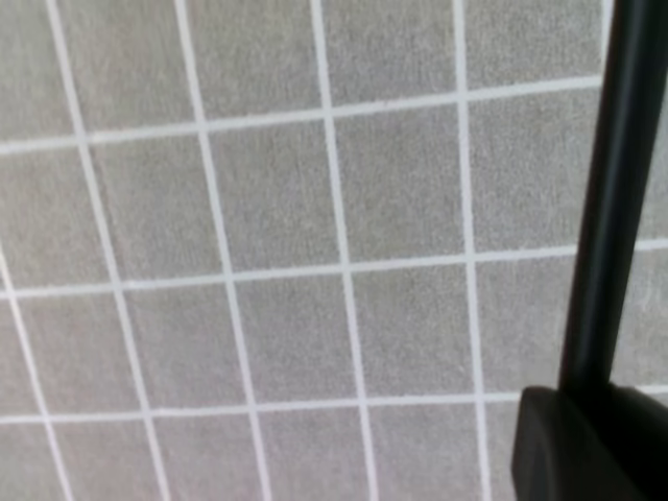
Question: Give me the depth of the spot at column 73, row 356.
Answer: ~22.0 centimeters

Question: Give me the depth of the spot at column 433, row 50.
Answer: ~17.7 centimeters

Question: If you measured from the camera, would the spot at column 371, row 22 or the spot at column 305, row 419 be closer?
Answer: the spot at column 371, row 22

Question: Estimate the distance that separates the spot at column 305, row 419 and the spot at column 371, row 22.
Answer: ~12.8 centimeters

